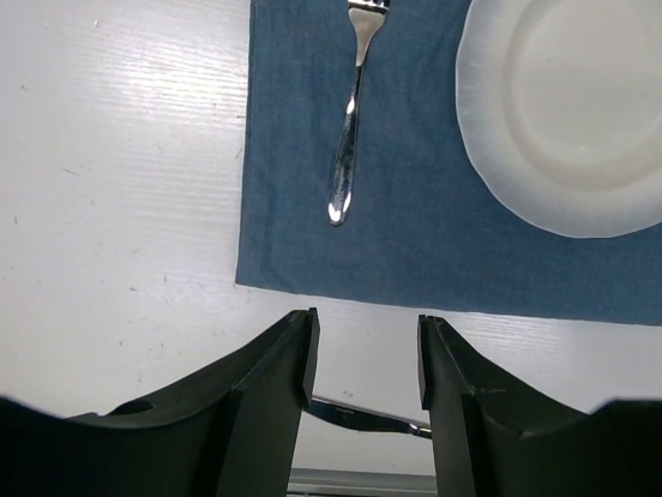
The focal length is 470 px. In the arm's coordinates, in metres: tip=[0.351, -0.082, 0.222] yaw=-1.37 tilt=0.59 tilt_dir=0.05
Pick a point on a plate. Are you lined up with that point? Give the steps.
Plate: at (612, 95)
Where the gripper would land: (349, 210)
Error right in the picture ≈ 0.183 m
Error up in the picture ≈ 0.080 m
Picture right, in the arm's axes = (cos(yaw), sin(yaw)) = (cos(-1.37), sin(-1.37)) = (0.199, -0.980)
Picture up, in the arm's axes = (-sin(yaw), cos(yaw)) = (0.980, 0.199)
Move = error right × picture right + error up × picture up = 0.183 × (0.199, -0.980) + 0.080 × (0.980, 0.199) = (0.115, -0.163) m
Target = tip + move = (0.351, -0.082) + (0.115, -0.163) = (0.466, -0.245) m
Length of the move = √(0.115² + (-0.163)²) = 0.199 m
Lined up (within 0.02 m)? 0.199 ≥ 0.02, so no
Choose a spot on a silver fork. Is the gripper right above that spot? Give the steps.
Silver fork: at (361, 7)
Where the gripper would land: (349, 210)
Error right in the picture ≈ 0.010 m
Error up in the picture ≈ 0.131 m
Picture right, in the arm's axes = (cos(yaw), sin(yaw)) = (cos(-1.37), sin(-1.37)) = (0.199, -0.980)
Picture up, in the arm's axes = (-sin(yaw), cos(yaw)) = (0.980, 0.199)
Move = error right × picture right + error up × picture up = 0.010 × (0.199, -0.980) + 0.131 × (0.980, 0.199) = (0.130, 0.016) m
Target = tip + move = (0.351, -0.082) + (0.130, 0.016) = (0.481, -0.066) m
Length of the move = √(0.130² + 0.016²) = 0.131 m
Lined up (within 0.02 m)? 0.131 ≥ 0.02, so no
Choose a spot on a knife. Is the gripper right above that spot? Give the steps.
Knife: at (348, 417)
Where the gripper would land: (349, 210)
Error right in the picture ≈ -0.004 m
Error up in the picture ≈ -0.183 m
Picture right, in the arm's axes = (cos(yaw), sin(yaw)) = (cos(-1.37), sin(-1.37)) = (0.199, -0.980)
Picture up, in the arm's axes = (-sin(yaw), cos(yaw)) = (0.980, 0.199)
Move = error right × picture right + error up × picture up = -0.004 × (0.199, -0.980) + (-0.183) × (0.980, 0.199) = (-0.180, -0.032) m
Target = tip + move = (0.351, -0.082) + (-0.180, -0.032) = (0.171, -0.114) m
Length of the move = √((-0.180)² + (-0.032)²) = 0.183 m
Lined up (within 0.02 m)? 0.183 ≥ 0.02, so no
